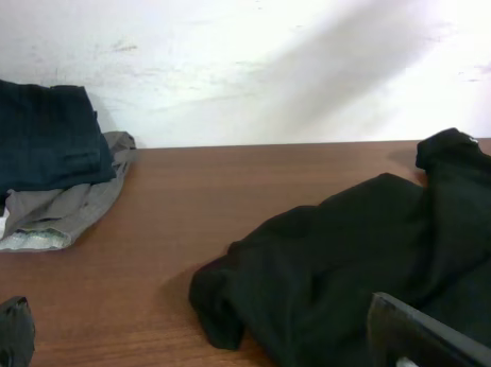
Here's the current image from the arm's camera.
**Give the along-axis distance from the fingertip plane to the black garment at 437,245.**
Roughly 21.5 centimetres ahead of the tips.

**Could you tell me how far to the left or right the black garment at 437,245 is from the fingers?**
From here, 23.6 centimetres right.

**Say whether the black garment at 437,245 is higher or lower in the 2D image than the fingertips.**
In the 2D image, the black garment at 437,245 appears higher than the fingertips.

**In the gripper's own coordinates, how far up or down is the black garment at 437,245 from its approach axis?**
It's 12.8 centimetres down in the gripper's frame.

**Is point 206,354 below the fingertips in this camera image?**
Yes.

